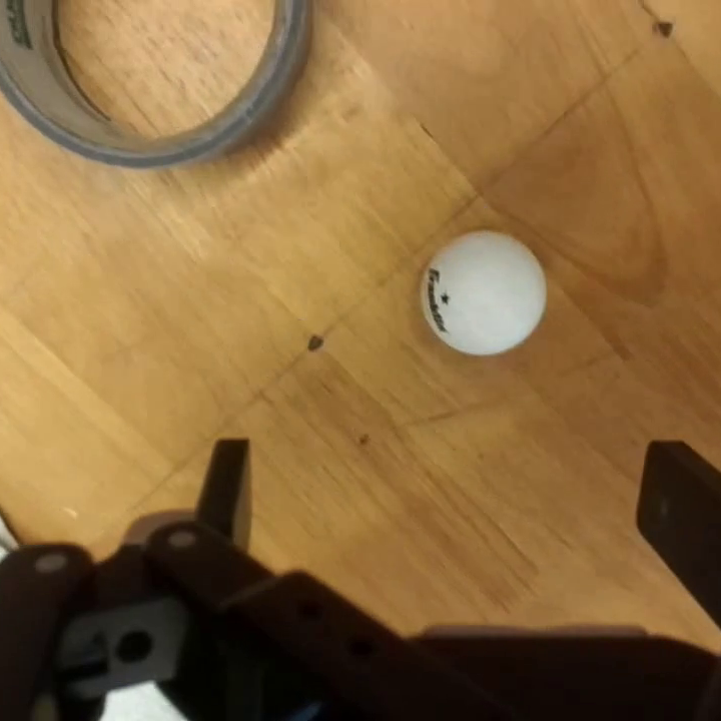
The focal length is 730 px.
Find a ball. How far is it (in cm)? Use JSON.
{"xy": [483, 296], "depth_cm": 22.8}
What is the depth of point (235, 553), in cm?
11.1
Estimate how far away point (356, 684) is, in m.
0.078
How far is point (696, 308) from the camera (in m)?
0.261
